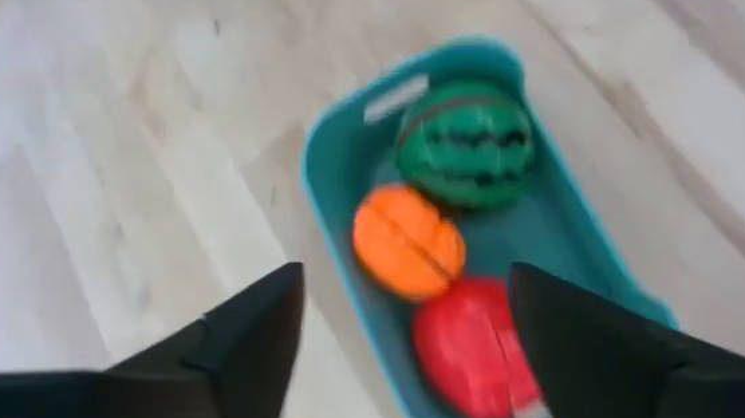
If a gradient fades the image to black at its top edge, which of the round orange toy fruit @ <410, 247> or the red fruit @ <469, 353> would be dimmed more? The round orange toy fruit.
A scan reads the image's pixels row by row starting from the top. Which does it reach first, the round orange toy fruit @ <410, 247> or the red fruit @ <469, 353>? The round orange toy fruit.
